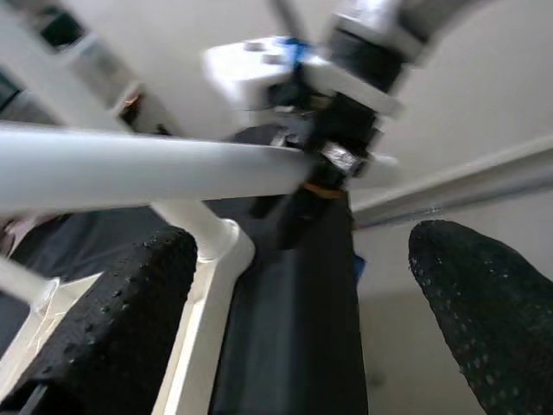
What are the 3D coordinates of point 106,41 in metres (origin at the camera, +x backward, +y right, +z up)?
(-0.863, -0.428, 0.413)

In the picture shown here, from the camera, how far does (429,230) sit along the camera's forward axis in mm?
95

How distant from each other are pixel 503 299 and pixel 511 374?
1.3 centimetres

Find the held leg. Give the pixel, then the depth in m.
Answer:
(146, 168), 0.208 m

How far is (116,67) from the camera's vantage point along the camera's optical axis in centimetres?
85.9

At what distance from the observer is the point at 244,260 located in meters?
0.355

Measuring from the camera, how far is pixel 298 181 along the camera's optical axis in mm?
271

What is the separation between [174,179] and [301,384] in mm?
168

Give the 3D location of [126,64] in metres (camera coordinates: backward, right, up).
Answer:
(-0.882, -0.387, 0.364)

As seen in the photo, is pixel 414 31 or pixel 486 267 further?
pixel 414 31

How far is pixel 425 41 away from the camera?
0.695 feet

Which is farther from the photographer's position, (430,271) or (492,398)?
(430,271)

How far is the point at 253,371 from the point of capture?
273mm

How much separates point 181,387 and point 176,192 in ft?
0.512

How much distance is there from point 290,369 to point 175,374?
98mm

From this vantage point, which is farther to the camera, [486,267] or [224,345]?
[224,345]

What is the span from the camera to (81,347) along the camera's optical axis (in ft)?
0.191

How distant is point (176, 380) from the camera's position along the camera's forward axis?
0.915 ft
